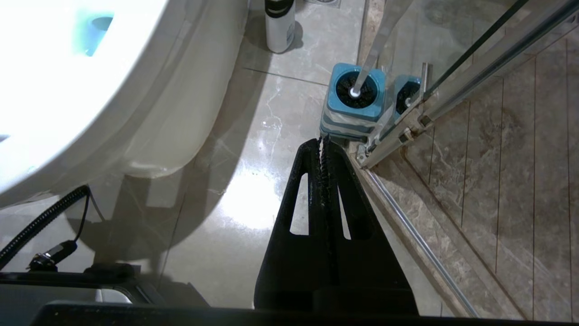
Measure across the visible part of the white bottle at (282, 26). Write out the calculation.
True size: about 7.2 cm
Opposite edges: (265, 26), (295, 26)
Apparent size = 295 - 265 = 30 px
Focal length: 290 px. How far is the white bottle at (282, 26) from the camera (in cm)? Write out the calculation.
Distance from the camera = focal length * true size / apparent size = 290 * 7.2 / 30 = 69.6 cm
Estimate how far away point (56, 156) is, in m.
0.256
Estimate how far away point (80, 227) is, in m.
0.595
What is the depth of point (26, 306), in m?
0.372
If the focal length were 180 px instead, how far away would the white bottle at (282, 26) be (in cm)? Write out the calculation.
Distance from the camera = focal length * true size / apparent size = 180 * 7.2 / 30 = 43.2 cm
